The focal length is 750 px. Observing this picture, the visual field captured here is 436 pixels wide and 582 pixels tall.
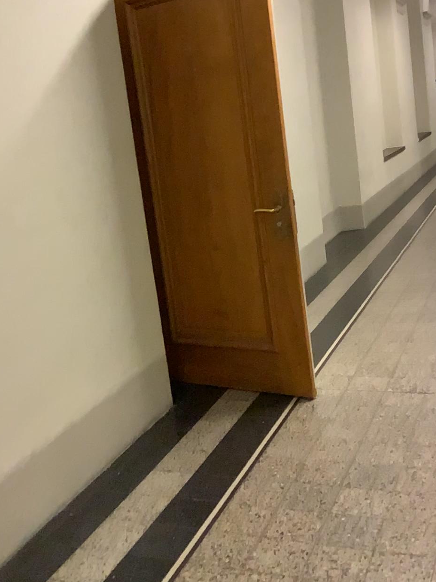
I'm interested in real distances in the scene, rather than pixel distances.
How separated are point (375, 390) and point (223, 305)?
2.99 ft

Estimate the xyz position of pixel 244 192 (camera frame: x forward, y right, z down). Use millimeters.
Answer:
(3881, 139, -508)

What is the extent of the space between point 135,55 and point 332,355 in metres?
2.09

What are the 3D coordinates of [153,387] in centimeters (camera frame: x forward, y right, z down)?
(397, -34, 50)

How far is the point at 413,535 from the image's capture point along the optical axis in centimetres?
265

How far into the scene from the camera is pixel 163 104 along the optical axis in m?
4.04

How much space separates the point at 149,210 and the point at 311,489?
1865 mm

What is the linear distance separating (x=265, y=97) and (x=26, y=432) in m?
1.95

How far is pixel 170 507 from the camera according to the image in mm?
3026

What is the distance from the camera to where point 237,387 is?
4210 mm

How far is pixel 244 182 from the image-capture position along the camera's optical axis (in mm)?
3860

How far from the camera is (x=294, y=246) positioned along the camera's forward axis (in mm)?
3845

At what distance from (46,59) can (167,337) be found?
178cm

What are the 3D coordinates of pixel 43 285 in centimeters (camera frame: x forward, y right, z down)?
(306, -71, -2)

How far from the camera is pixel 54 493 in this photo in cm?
310

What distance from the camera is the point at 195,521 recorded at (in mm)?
2900

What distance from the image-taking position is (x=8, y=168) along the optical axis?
2.86 meters
